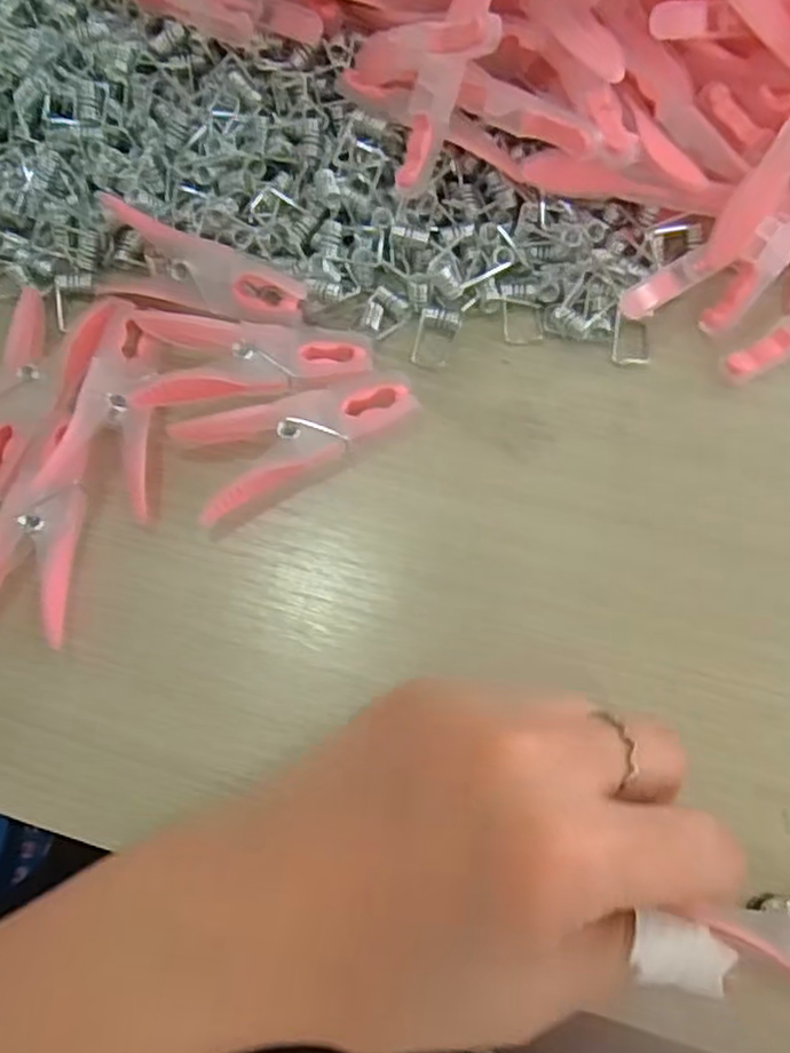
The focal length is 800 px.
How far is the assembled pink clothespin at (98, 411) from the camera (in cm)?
26.7
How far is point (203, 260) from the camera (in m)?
0.272
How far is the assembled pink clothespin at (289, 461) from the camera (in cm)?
26.4
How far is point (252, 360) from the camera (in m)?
0.267
